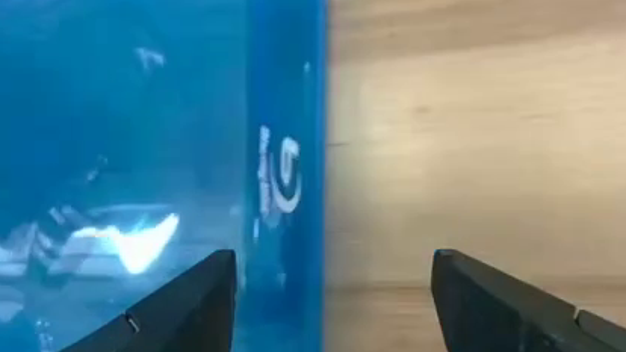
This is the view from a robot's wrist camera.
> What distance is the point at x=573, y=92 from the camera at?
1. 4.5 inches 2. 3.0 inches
1
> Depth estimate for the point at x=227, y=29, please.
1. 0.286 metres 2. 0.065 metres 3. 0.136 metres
3
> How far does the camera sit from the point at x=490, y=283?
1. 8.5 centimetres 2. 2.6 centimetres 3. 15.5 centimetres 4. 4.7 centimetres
1
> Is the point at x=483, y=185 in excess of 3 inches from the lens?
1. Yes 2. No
1
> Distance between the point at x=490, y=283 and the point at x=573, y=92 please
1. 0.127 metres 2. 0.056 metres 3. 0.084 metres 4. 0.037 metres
2
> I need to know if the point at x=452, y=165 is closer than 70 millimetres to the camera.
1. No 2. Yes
1
